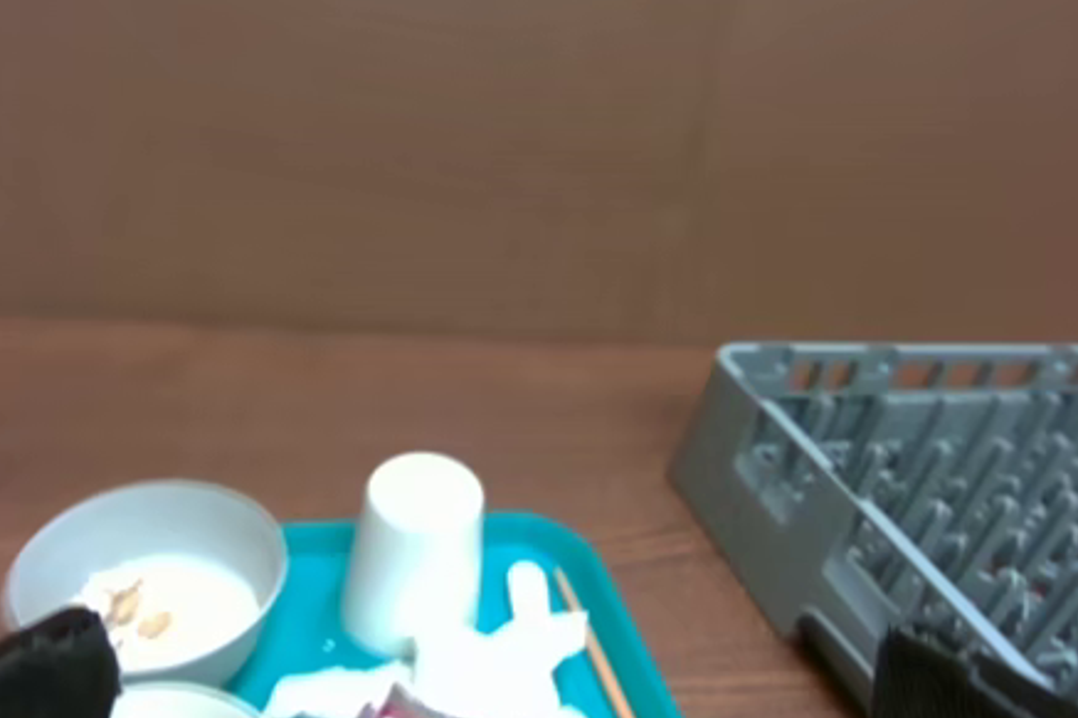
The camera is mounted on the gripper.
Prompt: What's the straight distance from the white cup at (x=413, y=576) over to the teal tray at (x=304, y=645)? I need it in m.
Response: Roughly 0.071 m in a straight line.

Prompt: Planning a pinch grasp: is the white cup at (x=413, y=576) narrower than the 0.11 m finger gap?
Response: Yep

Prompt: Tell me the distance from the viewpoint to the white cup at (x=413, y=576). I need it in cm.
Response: It's roughly 38.8 cm from the lens.

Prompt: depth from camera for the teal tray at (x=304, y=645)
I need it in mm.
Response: That's 404 mm.

